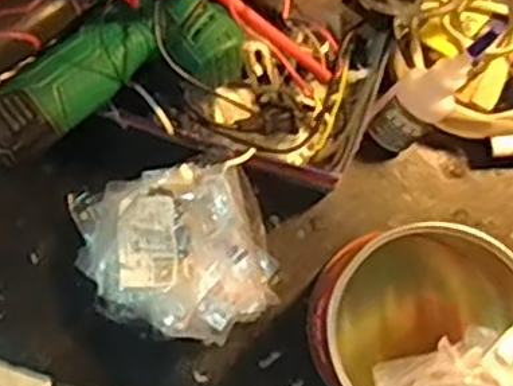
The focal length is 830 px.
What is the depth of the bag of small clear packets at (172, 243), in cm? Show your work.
Edge pixels: (76, 264), (276, 264)
Real size ≈ 13.3 cm
Size in the image = 276 - 76 = 200 px
Depth = focal length × real size / size in the image = 830 × 13.3 / 200 = 55.2 cm
